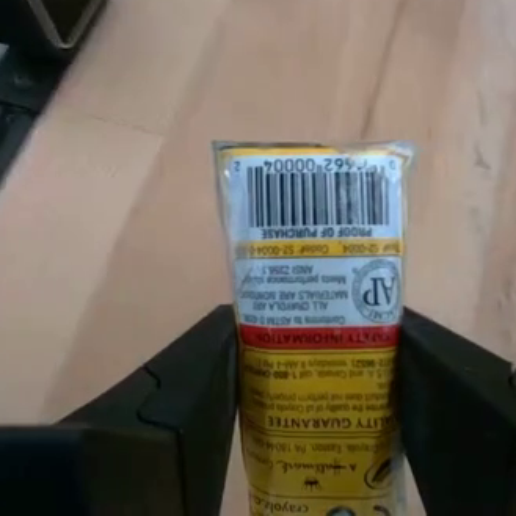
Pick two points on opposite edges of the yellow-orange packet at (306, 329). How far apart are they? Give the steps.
Actual size ≈ 2.7 cm
Edges: (239, 329), (397, 329)
Apparent size = 397 − 239 = 158 px
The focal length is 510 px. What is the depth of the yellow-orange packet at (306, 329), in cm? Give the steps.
Depth = focal length × actual size / apparent size = 510 × 2.7 / 158 = 8.7 cm
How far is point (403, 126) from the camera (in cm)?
18.3
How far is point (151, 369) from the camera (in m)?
0.07
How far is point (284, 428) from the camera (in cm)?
8.7
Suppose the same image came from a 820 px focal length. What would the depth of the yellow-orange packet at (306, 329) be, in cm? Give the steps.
Depth = focal length × actual size / apparent size = 820 × 2.7 / 158 = 14.0 cm
